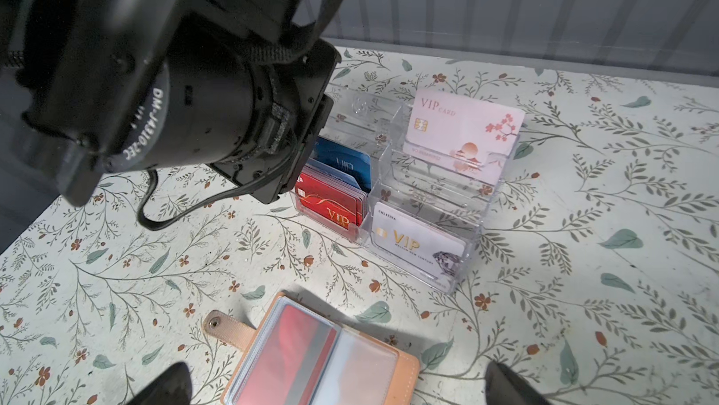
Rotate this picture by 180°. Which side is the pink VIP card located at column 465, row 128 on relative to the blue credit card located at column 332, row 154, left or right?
left
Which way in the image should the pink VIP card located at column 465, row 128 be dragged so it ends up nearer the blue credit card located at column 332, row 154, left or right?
left
